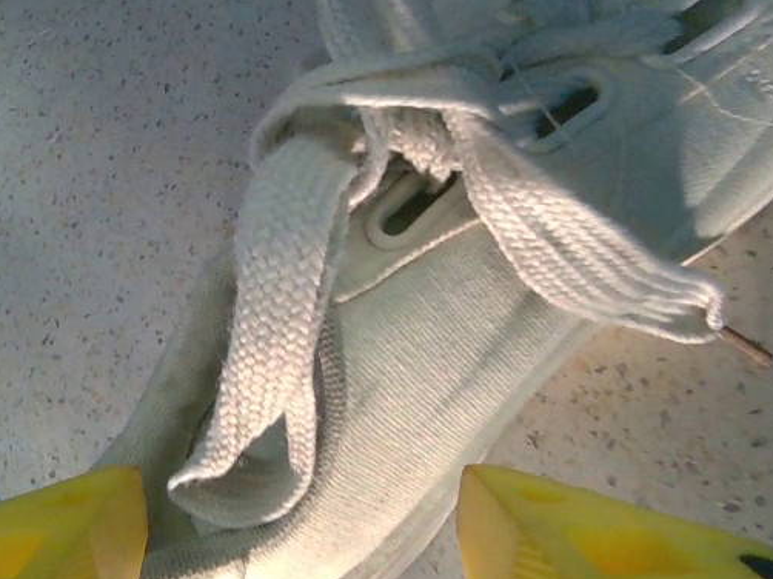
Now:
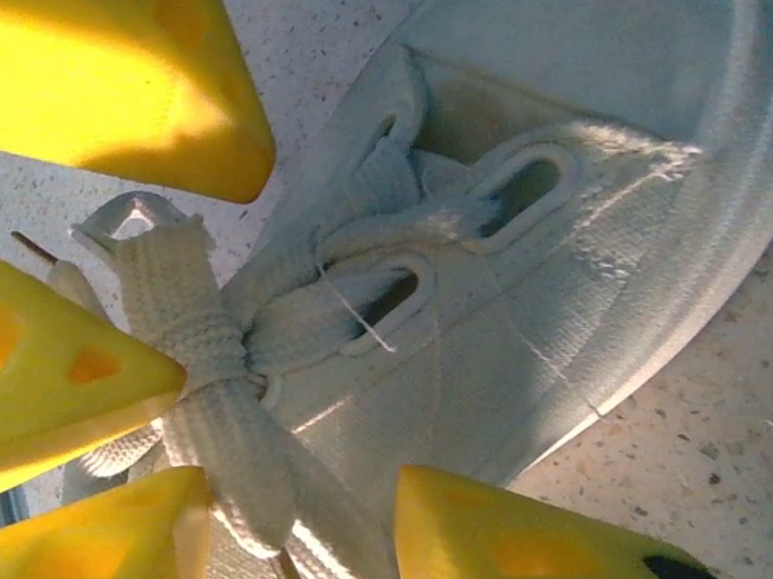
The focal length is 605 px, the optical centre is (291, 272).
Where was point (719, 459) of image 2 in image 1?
out of view
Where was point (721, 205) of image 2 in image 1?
out of view
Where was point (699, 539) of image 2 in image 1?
out of view
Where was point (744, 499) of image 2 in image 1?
out of view
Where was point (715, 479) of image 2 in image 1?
out of view
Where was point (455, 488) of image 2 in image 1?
on the gripper
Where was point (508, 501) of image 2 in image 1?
on the gripper
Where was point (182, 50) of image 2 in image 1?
out of view
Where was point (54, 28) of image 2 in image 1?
out of view
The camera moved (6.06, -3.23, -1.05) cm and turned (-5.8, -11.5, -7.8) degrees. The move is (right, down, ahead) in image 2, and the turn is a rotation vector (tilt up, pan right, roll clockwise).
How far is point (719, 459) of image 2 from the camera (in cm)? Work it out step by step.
Same point in image 1: out of view, so can't triangulate
Depth ≈ 12.6 cm
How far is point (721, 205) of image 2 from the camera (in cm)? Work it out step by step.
Same point in image 1: out of view, so can't triangulate
Depth ≈ 10.1 cm
